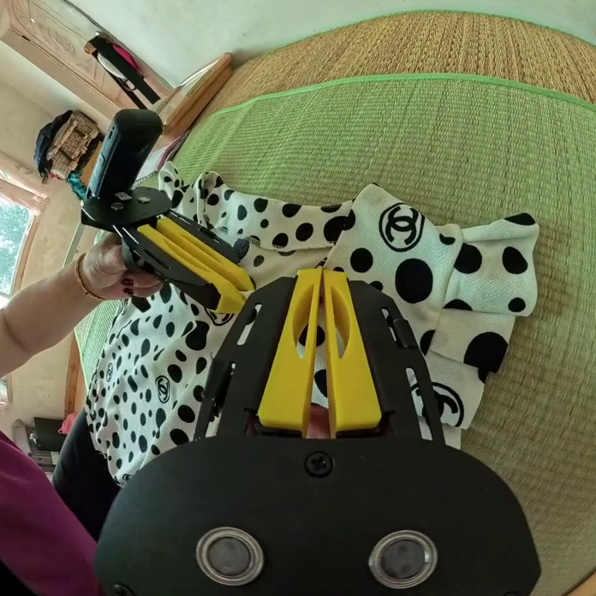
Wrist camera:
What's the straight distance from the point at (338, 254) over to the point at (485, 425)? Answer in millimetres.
About 142 millimetres

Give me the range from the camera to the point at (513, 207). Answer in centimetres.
About 11.3 centimetres

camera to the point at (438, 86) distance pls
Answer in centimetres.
About 15.5 centimetres

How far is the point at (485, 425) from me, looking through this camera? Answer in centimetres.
About 9.8 centimetres

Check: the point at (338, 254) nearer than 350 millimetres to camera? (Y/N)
Y

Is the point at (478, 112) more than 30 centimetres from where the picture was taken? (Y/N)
N

